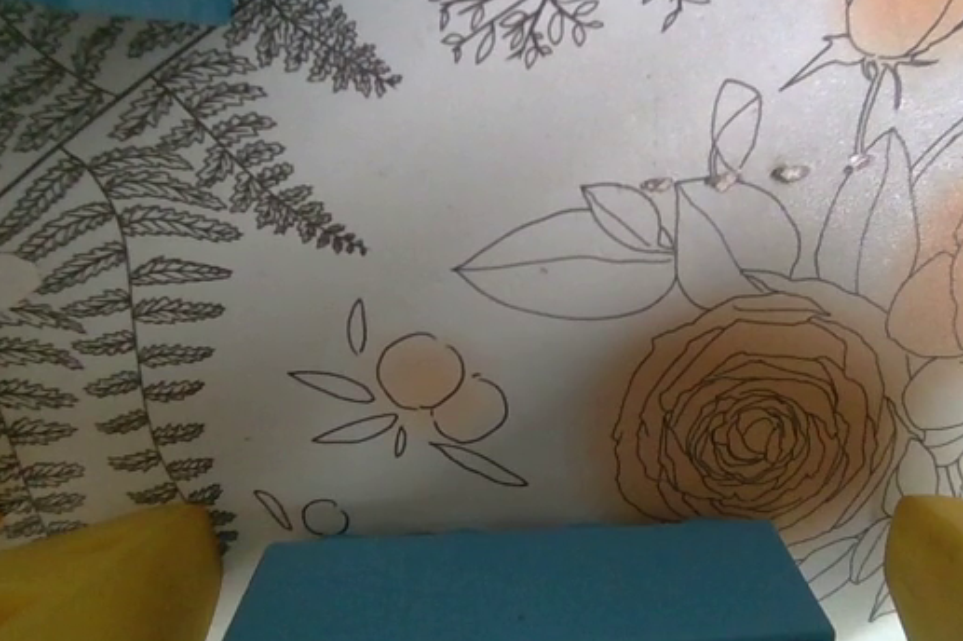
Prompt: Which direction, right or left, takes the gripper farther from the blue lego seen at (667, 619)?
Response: left

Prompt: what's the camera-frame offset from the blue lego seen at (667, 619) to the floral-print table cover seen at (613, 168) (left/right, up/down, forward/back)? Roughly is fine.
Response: left by 0 cm, up by 5 cm, forward by 1 cm

